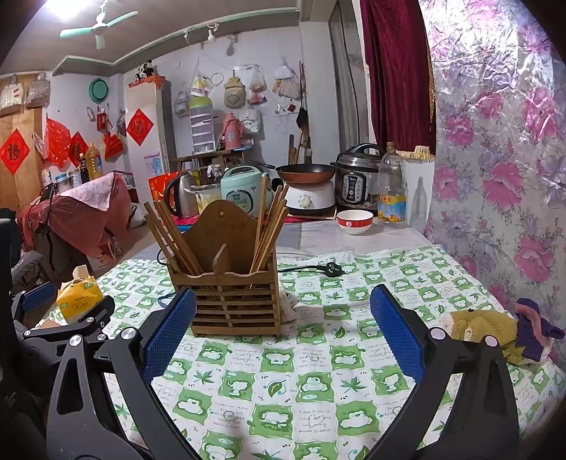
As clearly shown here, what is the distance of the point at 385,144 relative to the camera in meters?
0.91

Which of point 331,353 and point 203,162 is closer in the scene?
point 331,353

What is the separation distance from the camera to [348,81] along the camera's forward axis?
184.7cm

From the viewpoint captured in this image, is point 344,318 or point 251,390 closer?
point 251,390

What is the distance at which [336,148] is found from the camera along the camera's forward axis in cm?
212.1

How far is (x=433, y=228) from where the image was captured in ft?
1.95

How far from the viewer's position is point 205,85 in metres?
2.02

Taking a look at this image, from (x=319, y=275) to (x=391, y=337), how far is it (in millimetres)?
373

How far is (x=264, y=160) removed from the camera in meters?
2.38

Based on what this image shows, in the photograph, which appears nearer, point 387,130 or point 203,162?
point 387,130

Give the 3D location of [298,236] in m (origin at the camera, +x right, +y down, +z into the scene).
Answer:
(0.049, 0.033, 0.704)

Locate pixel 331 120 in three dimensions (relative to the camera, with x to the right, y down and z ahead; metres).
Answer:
(0.496, -1.089, 2.002)

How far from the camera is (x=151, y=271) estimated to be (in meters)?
0.51

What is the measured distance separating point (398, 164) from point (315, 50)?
1.90 meters

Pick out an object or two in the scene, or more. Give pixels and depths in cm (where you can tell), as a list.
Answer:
- slatted wooden utensil holder (233, 300): 27.4 cm
- yellow tissue pack (75, 297)
- bowl (354, 220): 63.8 cm

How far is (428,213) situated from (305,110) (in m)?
1.90

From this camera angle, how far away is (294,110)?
2136mm

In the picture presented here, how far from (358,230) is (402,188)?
0.730ft
